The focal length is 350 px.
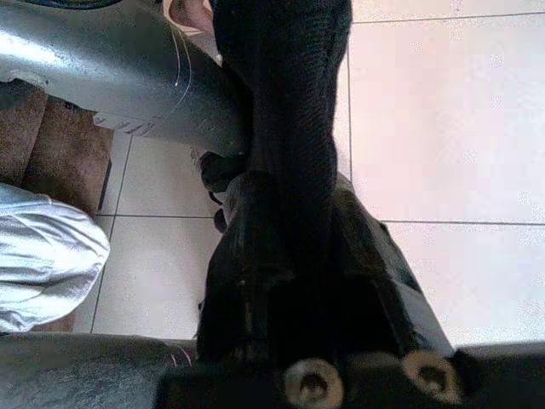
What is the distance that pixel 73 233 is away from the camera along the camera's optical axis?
0.657 metres

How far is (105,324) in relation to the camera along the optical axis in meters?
0.724

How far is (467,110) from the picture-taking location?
77.4 cm

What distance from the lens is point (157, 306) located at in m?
0.732

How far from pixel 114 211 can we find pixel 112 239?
75 mm

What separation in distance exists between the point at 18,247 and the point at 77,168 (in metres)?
0.239

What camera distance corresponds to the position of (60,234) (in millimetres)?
632

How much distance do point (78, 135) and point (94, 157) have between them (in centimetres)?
6.8

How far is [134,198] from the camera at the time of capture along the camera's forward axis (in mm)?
843

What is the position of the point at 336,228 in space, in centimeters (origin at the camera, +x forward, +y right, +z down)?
(6.4, 1.2, 0.5)

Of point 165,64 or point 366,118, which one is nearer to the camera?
point 165,64

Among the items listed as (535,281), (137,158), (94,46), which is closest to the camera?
(94,46)

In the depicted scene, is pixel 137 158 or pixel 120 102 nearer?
pixel 120 102

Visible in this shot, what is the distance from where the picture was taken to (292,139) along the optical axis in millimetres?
62

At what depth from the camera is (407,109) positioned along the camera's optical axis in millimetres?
794

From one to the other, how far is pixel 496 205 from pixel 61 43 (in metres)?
0.781

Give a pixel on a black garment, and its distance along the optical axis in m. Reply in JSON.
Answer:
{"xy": [294, 129], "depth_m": 0.062}

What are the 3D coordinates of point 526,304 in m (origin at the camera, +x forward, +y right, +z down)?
(0.620, 0.474, 0.193)
